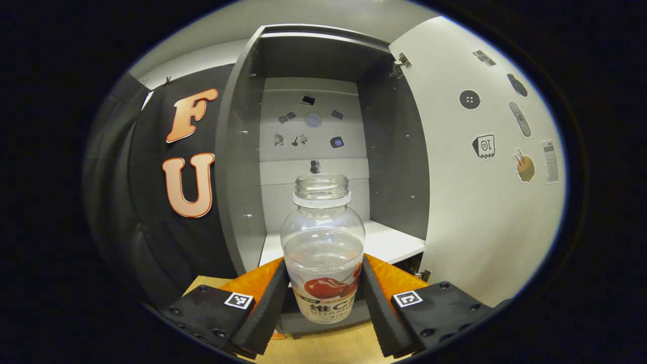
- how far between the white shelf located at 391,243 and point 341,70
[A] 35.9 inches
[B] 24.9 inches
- B
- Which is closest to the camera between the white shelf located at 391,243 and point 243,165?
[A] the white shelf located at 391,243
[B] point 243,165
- B
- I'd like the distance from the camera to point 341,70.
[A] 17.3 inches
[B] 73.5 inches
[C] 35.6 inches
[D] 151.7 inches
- A
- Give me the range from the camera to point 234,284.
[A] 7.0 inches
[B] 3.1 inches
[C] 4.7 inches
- B
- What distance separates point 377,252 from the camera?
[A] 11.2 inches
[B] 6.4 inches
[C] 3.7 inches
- A
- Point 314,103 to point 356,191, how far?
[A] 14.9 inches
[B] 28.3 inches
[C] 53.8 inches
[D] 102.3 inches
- A
